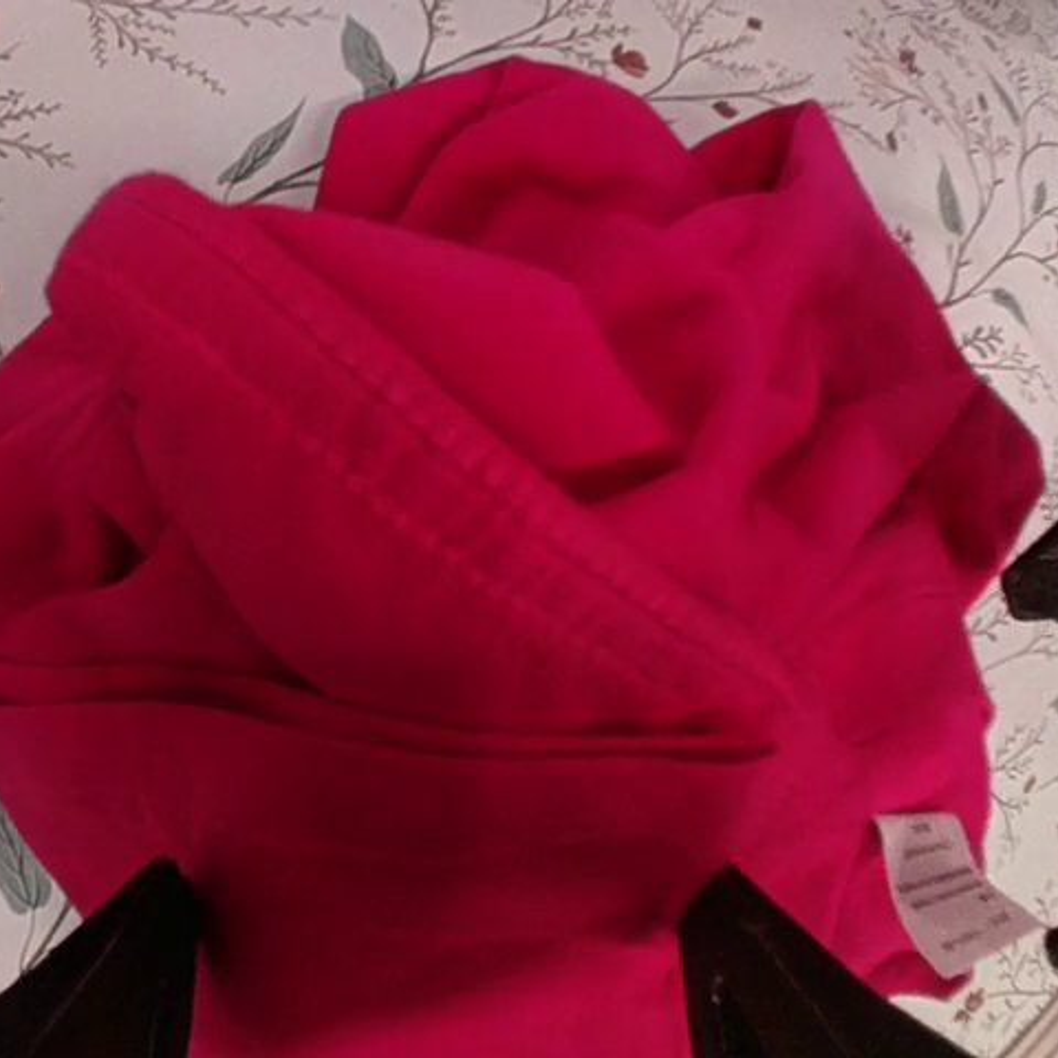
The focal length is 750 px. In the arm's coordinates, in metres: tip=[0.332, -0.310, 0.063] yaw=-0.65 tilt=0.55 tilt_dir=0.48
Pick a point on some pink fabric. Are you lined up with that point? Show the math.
Pink fabric: at (457, 556)
Going straight down, the gripper lands at: (437, 899)
Offset right in the picture ~ -0.007 m (measured parallel to the ground, though from here the point appears right of the landing spot)
Offset up in the picture ~ 0.047 m
Picture right, in the arm's axes = (cos(yaw), sin(yaw)) = (cos(-0.65), sin(-0.65)) = (0.796, -0.605)
Picture up, in the arm's axes = (-sin(yaw), cos(yaw)) = (0.605, 0.796)
Move = offset right * picture right + offset up * picture up = -0.007 * (0.796, -0.605) + 0.047 * (0.605, 0.796) = (0.023, 0.042) m
Target = tip + move = (0.332, -0.310) + (0.023, 0.042) = (0.355, -0.268) m
Length of the move = sqrt(0.023**2 + 0.042**2) = 0.048 m
Lined up (within 0.02 m)? 0.048 >= 0.02, so no
